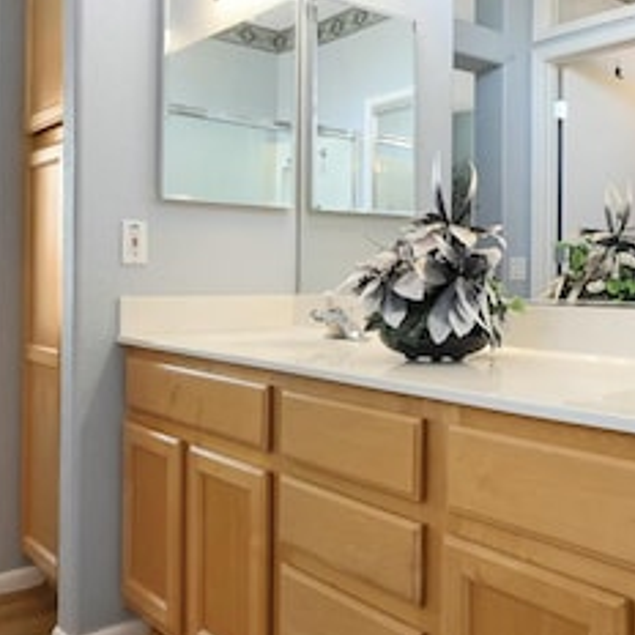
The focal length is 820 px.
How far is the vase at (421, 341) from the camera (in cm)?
165.5
